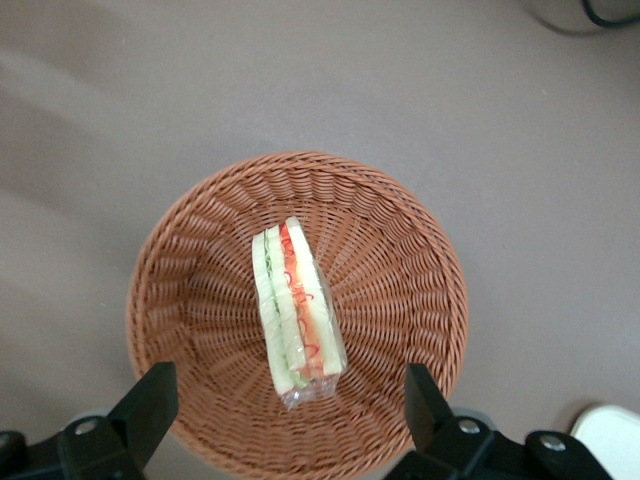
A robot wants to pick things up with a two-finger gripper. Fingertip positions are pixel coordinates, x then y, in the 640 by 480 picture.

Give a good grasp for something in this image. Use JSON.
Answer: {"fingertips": [[242, 349], [356, 307]]}

